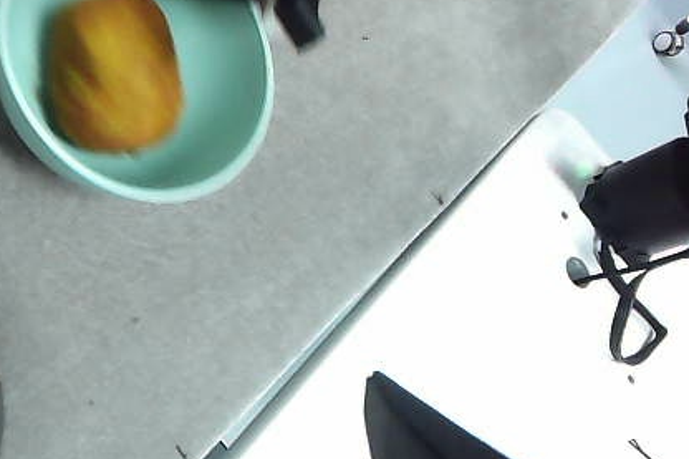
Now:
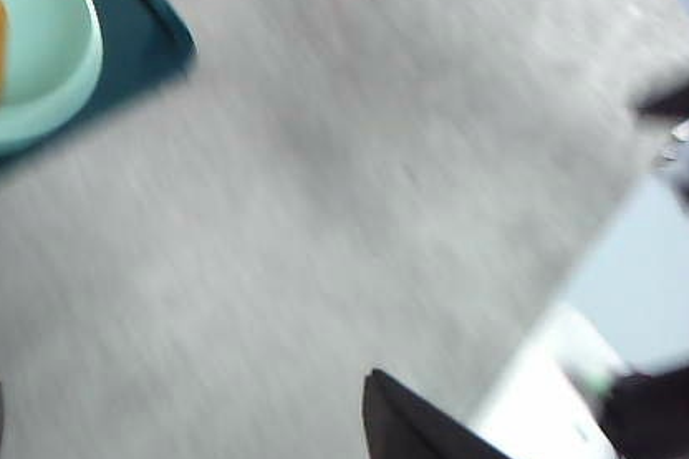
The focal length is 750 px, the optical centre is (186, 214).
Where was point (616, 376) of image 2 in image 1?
[599, 166]
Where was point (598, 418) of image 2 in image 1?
[582, 203]
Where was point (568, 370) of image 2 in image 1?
[556, 165]
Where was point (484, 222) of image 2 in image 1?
[476, 22]
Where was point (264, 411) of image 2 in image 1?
[256, 172]
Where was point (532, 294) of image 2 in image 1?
[521, 91]
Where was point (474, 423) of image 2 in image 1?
[459, 199]
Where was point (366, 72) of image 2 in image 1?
out of view
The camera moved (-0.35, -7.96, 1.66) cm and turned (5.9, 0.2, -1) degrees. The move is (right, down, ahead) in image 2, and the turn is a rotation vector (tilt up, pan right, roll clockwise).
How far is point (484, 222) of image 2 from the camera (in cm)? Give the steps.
In image 1: (476, 22)
Lens distortion: small
With the camera's turn undone = (476, 22) rotated by (-5.9, -0.2, 1) degrees = (470, 108)
Parallax in y = 108 − 222 = -114 px
Pixels from centre = 108 − 214 = -106 px
Depth = (focal length × move down − pixels from centre × move ahead) / parallax = (750 × (-7.96) − (-106) × 1.66) / (-114) = (-5970 − (-175.96)) / (-114) = -5794.04 / (-114) = 50.8 cm
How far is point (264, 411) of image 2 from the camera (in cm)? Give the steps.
In image 1: (256, 172)
Lens distortion: small
With the camera's turn undone = (256, 172) rotated by (-5.9, -0.2, 1) degrees = (253, 251)
Parallax in y = 251 − 411 = -160 px
Pixels from centre = 251 − 214 = 37 px
Depth = (focal length × move down − pixels from centre × move ahead) / parallax = (750 × (-7.96) − 37 × 1.66) / (-160) = (-5970 − 61.42) / (-160) = -6031.42 / (-160) = 37.7 cm
